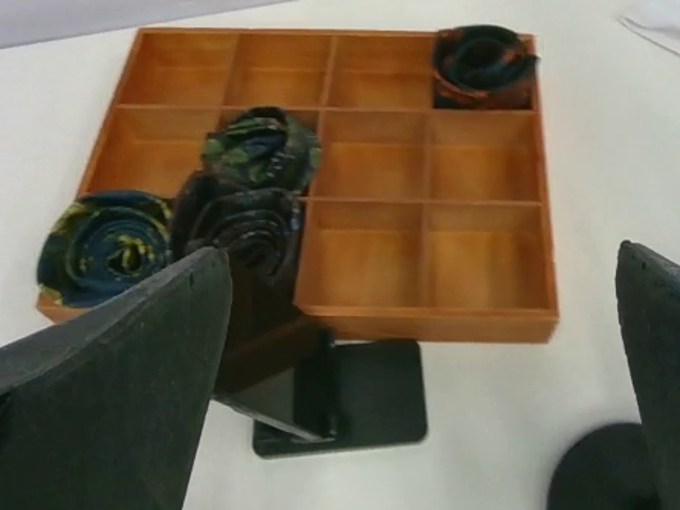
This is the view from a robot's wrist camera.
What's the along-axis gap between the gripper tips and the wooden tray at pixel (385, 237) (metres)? 0.209 m.
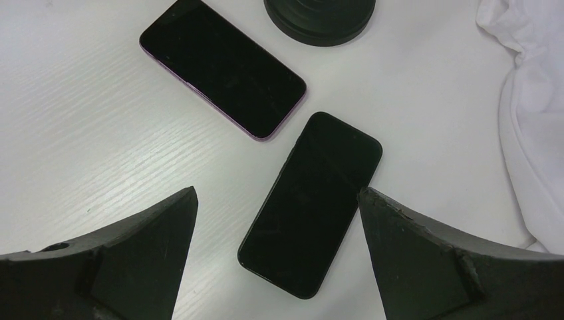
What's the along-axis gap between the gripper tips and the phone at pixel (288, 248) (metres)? 0.009 m.
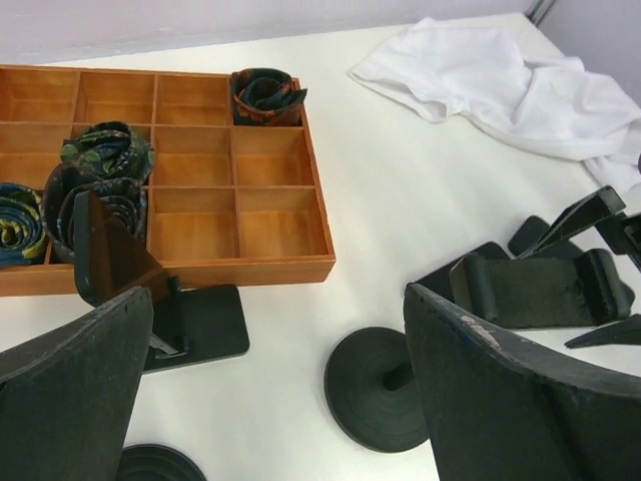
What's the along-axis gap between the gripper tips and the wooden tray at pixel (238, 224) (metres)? 0.200 m.
